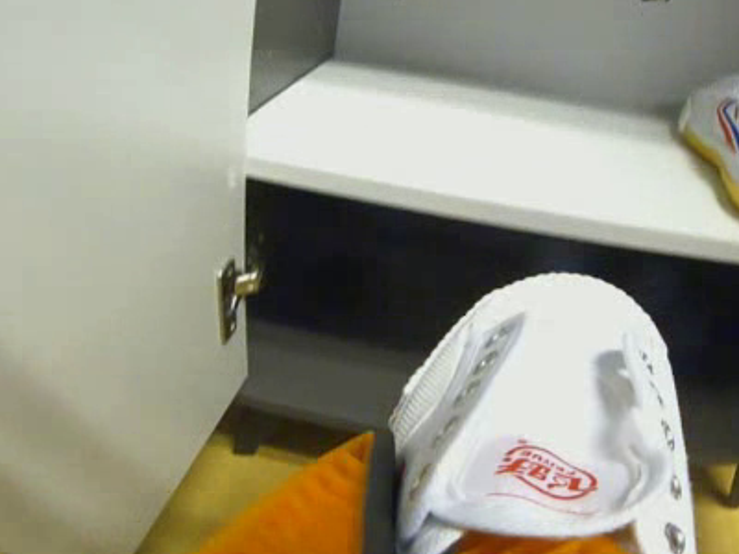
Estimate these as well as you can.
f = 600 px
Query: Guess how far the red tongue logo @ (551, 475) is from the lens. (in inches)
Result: 4.4 in, roughly.
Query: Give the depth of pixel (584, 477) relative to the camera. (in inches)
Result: Around 4.4 in.
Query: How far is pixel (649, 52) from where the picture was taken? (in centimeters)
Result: Estimated at 47.8 cm.
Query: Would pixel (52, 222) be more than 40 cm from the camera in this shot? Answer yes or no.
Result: No.
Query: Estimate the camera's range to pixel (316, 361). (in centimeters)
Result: Estimated at 45.5 cm.
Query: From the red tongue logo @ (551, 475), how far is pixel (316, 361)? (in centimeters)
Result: Close to 35.3 cm.
